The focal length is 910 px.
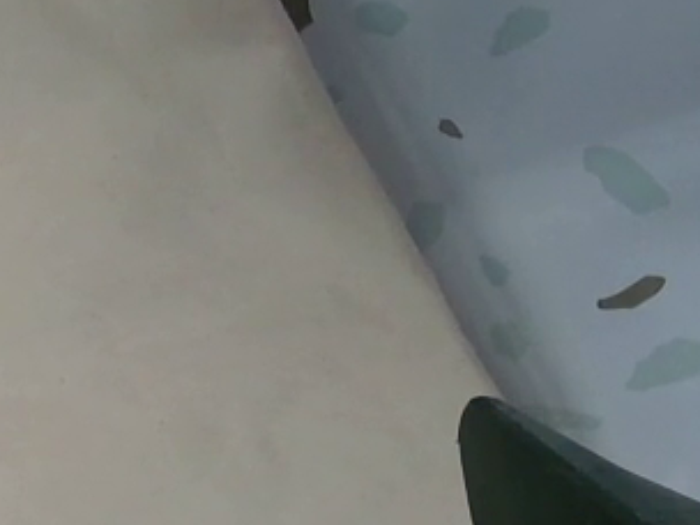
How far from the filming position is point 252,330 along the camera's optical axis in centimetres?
21.5

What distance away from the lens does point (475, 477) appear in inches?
5.61

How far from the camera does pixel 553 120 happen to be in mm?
177

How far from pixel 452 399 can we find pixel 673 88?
0.086 metres

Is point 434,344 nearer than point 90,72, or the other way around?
point 90,72

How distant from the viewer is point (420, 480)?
239 mm

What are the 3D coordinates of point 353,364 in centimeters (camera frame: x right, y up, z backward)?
(0.0, -2.4, -21.6)

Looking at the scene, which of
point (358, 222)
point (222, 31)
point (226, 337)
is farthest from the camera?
point (226, 337)

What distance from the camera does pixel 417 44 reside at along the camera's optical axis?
0.171 meters

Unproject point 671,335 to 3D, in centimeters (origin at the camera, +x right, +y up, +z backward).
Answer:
(6.8, -1.6, -20.3)

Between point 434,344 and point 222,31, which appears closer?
point 222,31

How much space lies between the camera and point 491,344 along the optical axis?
0.212m

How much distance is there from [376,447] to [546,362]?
0.162ft

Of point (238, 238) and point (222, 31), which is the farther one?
point (238, 238)

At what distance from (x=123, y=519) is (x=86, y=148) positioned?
0.434 feet

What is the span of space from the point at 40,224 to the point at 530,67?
0.113m

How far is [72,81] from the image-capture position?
0.181 metres

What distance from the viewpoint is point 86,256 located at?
208 millimetres

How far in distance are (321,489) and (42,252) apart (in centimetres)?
9.9

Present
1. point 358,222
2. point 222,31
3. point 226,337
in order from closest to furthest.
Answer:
1. point 222,31
2. point 358,222
3. point 226,337

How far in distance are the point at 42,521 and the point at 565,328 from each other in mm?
176

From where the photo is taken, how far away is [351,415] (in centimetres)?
22.7

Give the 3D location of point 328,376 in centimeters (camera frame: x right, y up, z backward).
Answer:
(-0.6, -2.8, -21.9)
